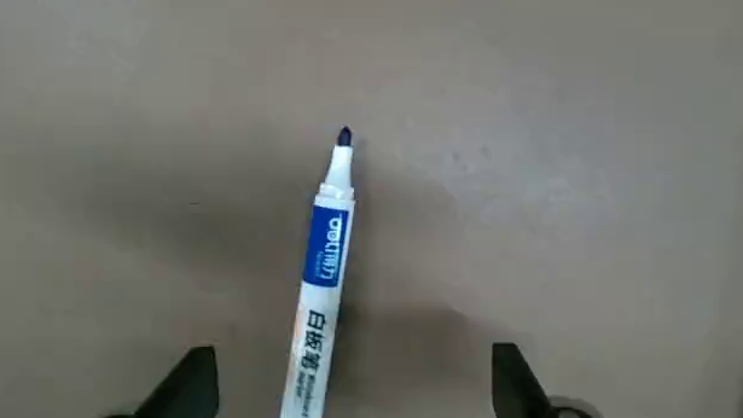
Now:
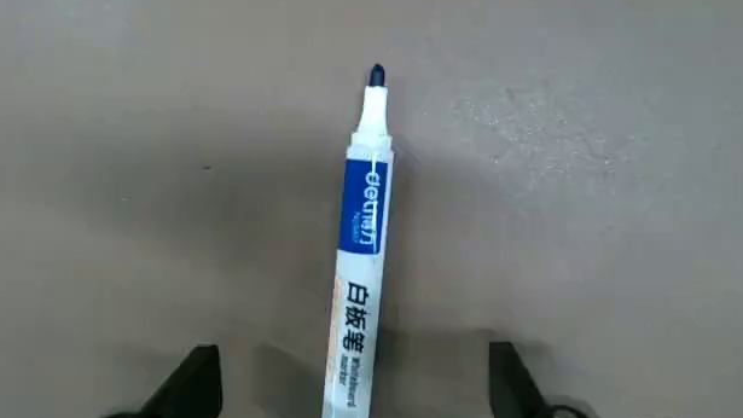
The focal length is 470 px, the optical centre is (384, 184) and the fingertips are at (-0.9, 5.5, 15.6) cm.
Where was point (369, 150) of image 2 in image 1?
[333, 200]
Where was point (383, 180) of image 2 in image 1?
[344, 225]
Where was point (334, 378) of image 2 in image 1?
[291, 391]
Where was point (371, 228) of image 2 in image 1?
[331, 265]
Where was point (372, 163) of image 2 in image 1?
[336, 211]
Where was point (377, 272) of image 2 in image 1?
[335, 301]
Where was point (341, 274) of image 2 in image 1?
[303, 302]
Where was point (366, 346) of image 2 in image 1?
[321, 365]
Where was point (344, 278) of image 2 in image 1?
[306, 306]
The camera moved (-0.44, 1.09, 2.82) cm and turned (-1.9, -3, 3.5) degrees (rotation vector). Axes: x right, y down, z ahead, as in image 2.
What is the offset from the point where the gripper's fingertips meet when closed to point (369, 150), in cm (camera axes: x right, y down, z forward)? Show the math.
Same point in image 1: (333, 200)
Lens distortion: small
Without the rotation = (333, 200) rotated by (1.9, 3, -3.5) degrees = (358, 187)
Disparity in y = 187 − 150 = 37 px
Pixels from centre = 187 − 184 = 3 px
Depth = (focal length × move down − pixels from centre × move ahead) ÷ disparity = (470 × 1.09 − 3 × 2.82) ÷ 37 = (512.3 − 8.46) ÷ 37 = 503.84 ÷ 37 = 13.6 cm
Right of the camera = (x − centre x) × depth ÷ focal length = (369 − 384) × 13.6 ÷ 470 = -0.4 cm
Down from the camera = (y − centre y) × depth ÷ focal length = (150 − 184) × 13.6 ÷ 470 = -1.0 cm
From the fingertips = (right, down, depth) − fingertips = (-0.4, -1.0, 13.6) − (-0.9, 5.5, 15.6) = (0.5, -6.5, -2.0) cm
Would closing now pinch that exact spot? no
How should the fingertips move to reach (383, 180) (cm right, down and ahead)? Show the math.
Same point in image 1: (344, 225)
Lens distortion: small
Without the rotation = (344, 225) rotated by (1.9, 3, -3.5) degrees = (371, 211)
Disparity in y = 211 − 180 = 31 px
Pixels from centre = 211 − 184 = 27 px
Depth = (focal length × move down − pixels from centre × move ahead) ÷ disparity = (470 × 1.09 − 27 × 2.82) ÷ 31 = (512.3 − 76.14) ÷ 31 = 436.16 ÷ 31 = 14.1 cm
Right of the camera = (x − centre x) × depth ÷ focal length = (383 − 384) × 14.1 ÷ 470 = 0.0 cm
Down from the camera = (y − centre y) × depth ÷ focal length = (180 − 184) × 14.1 ÷ 470 = -0.1 cm
From the fingertips = (right, down, depth) − fingertips = (0.0, -0.1, 14.1) − (-0.9, 5.5, 15.6) = (0.9, -5.6, -1.5) cm
Would closing now pinch that exact spot? no
